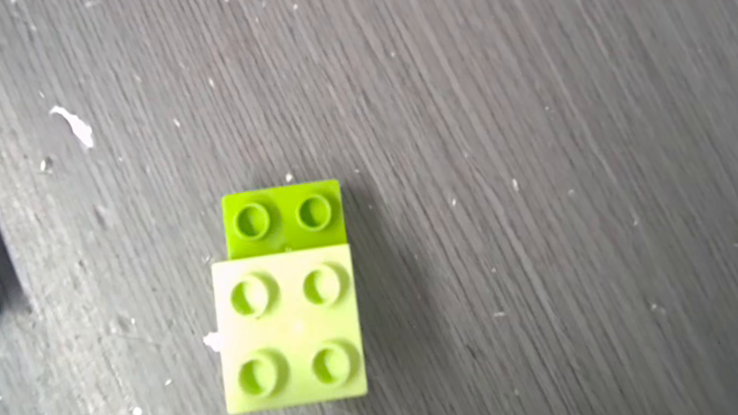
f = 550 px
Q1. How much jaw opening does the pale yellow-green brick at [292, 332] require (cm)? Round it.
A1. 3 centimeters

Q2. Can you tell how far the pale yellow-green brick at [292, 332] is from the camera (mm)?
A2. 121 millimeters

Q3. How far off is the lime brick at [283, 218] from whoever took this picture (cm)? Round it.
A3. 14 centimeters

